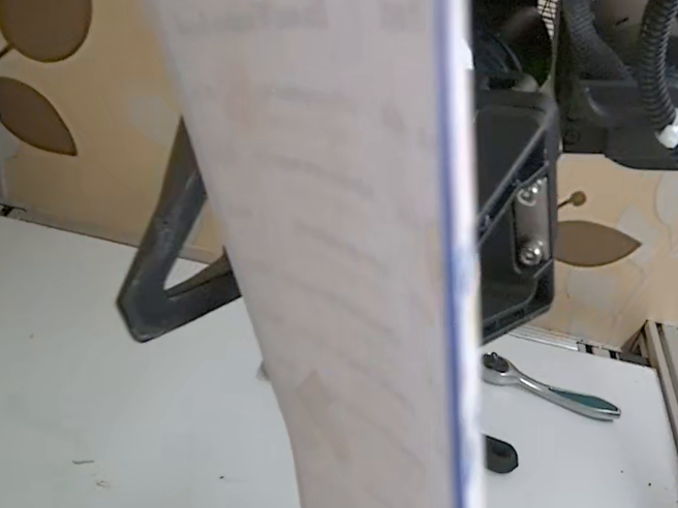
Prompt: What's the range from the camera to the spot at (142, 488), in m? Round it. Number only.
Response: 0.53

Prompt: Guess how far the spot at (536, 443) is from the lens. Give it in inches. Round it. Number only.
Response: 24

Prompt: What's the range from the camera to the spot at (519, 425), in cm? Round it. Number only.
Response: 62

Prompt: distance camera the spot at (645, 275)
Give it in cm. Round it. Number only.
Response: 74

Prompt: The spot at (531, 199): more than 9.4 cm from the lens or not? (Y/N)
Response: Y

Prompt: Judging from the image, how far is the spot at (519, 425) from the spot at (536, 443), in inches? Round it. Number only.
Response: 1

